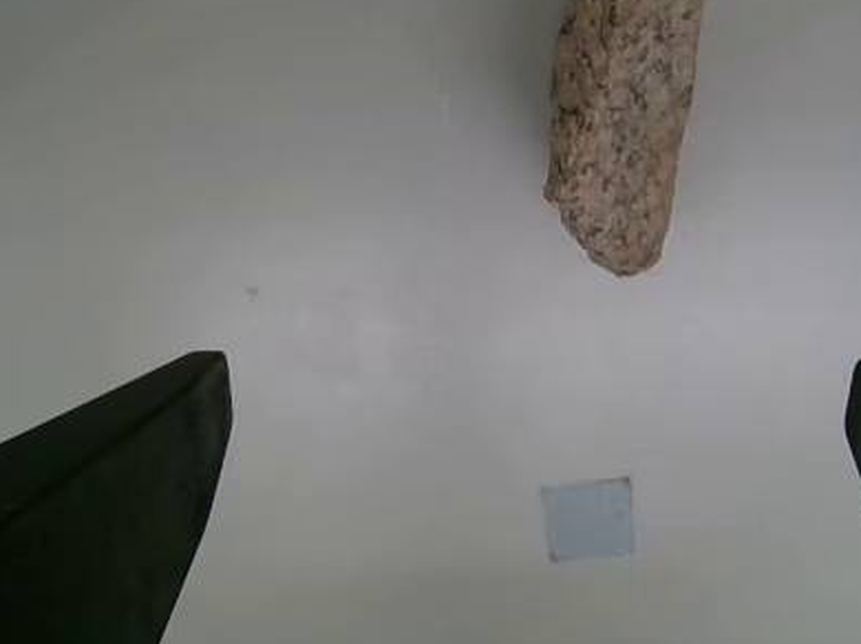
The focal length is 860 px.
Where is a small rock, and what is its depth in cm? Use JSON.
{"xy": [625, 60], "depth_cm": 13.9}
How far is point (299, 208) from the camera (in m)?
0.19
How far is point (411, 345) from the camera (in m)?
0.20
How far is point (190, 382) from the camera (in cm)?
9.5
